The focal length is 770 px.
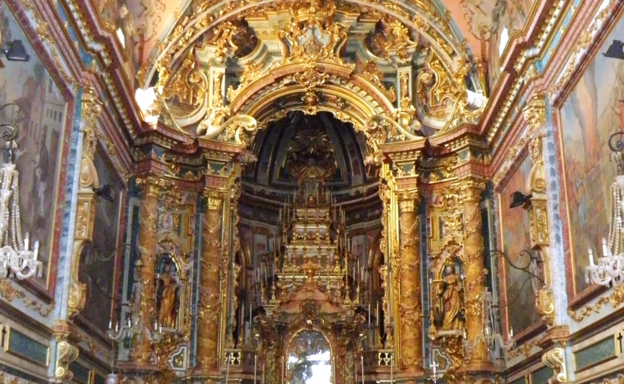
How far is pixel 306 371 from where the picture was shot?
58.2 feet

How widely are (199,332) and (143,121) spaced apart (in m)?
4.67

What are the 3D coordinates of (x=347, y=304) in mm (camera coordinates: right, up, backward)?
(840, -2650, -18268)

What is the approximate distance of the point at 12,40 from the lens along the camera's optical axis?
997 cm

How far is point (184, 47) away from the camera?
17898mm

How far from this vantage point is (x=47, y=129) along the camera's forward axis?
11.6 metres

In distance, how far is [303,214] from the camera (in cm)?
2003

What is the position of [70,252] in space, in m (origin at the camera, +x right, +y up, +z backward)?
(-3.78, -0.94, -12.12)

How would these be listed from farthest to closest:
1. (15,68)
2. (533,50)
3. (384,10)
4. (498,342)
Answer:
(384,10) → (498,342) → (533,50) → (15,68)

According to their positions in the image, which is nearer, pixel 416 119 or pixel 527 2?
pixel 527 2

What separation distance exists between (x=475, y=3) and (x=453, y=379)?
8.05 m

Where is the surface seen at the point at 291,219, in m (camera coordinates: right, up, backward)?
(-0.53, -0.72, -20.09)

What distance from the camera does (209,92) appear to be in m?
18.3

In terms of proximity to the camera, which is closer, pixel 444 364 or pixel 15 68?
pixel 15 68

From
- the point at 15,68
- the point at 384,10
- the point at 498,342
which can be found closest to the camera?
the point at 15,68

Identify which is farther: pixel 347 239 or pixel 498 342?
pixel 347 239

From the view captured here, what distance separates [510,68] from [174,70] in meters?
7.84

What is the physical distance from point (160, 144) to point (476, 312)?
7.65 m

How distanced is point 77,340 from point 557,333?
7.38m

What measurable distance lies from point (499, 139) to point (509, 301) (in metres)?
3.32

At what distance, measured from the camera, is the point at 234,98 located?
18135mm

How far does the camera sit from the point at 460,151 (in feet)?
56.3

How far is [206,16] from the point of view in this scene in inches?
710
